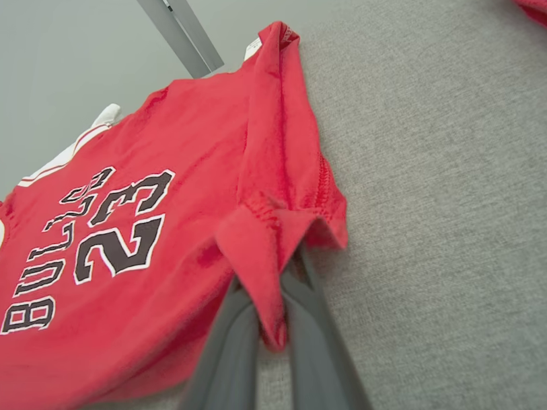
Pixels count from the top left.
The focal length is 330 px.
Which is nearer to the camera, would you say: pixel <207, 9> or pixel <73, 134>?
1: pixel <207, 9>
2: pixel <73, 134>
1

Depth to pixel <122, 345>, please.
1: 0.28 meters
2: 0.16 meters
2

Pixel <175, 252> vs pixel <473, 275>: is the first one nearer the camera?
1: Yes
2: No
2

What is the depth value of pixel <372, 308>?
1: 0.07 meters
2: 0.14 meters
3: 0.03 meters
2

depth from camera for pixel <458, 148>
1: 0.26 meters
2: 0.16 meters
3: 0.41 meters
2

